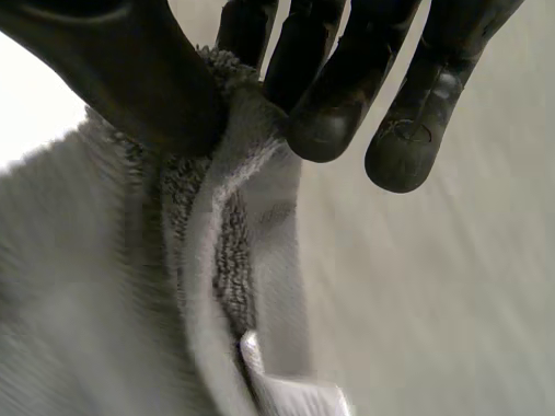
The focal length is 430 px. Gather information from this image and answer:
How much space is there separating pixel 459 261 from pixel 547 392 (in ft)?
0.650

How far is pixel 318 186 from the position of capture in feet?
1.969

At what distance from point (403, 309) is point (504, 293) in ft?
0.414

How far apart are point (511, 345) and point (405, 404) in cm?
16.2

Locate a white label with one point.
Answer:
[303, 414]

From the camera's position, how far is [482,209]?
0.555 m

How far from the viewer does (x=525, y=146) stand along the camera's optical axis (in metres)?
0.534

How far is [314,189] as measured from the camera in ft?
1.975

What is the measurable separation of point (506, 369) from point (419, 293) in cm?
14.3

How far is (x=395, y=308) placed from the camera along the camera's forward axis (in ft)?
1.958

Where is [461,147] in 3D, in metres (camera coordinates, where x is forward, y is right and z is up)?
(0.551, 0.233, 0.077)

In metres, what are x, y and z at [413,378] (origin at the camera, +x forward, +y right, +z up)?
(0.603, 0.185, -0.232)

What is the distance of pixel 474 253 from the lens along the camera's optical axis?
564 millimetres

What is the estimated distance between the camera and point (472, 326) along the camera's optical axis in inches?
22.72

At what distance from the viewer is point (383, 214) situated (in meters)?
0.584
